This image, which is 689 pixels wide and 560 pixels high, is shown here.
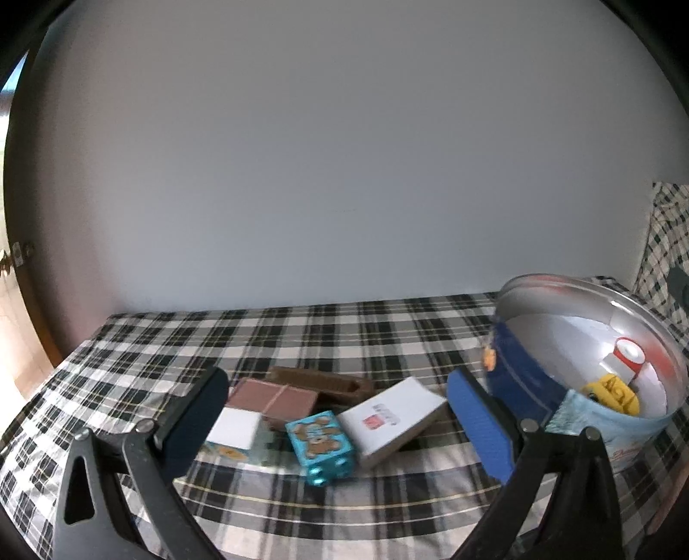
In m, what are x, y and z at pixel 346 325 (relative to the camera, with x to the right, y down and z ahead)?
(0.013, 0.039, 0.337)

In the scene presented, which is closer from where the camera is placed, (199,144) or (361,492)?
(361,492)

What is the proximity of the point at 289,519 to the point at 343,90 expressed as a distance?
441 millimetres

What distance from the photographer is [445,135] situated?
0.293m

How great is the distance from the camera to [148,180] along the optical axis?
1.034ft

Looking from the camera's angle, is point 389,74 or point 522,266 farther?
point 522,266

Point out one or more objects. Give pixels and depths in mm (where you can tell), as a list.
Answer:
- teal bear block [322,446]: 146 mm
- white box [394,416]: 171 mm
- brown-and-white box [259,407]
- round metal tin [538,388]: 134 mm

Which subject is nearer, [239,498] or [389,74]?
[239,498]

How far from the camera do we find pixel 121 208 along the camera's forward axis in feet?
1.081

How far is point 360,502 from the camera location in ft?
0.434

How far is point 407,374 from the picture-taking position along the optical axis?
24.5cm

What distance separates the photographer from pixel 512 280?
0.854 feet

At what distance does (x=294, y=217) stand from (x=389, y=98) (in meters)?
0.215

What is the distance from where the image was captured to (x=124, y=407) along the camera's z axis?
0.651 feet

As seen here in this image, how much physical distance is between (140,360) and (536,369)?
0.427m

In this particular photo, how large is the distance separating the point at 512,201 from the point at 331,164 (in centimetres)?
28.3

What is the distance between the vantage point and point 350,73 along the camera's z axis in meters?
0.259

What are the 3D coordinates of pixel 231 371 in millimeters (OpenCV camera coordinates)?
(-114, 82, 264)
